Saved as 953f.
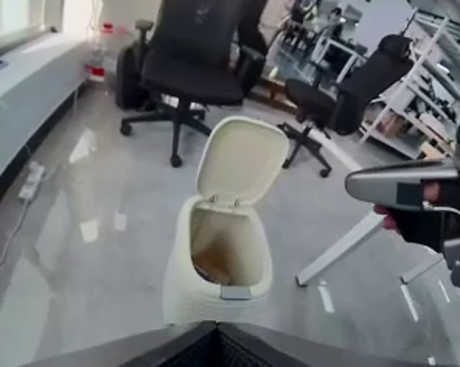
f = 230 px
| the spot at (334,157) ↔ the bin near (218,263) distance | 1.868 m. |
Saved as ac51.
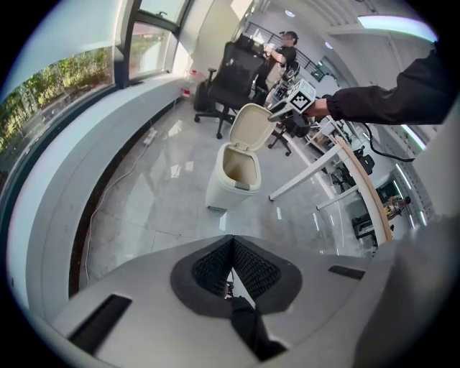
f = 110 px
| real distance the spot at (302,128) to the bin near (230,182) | 1.482 m. |
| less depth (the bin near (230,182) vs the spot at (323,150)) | The bin near (230,182). |
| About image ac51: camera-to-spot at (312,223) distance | 1.085 m. |
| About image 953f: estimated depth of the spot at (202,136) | 1.576 m. |
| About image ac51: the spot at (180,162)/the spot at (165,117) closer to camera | The spot at (180,162). |
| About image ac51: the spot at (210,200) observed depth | 0.624 m. |
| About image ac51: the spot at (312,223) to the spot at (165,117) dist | 2.139 m. |
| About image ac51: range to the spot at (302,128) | 1.235 m. |
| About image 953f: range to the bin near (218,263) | 0.770 m. |
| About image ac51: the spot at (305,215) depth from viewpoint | 1.098 m. |
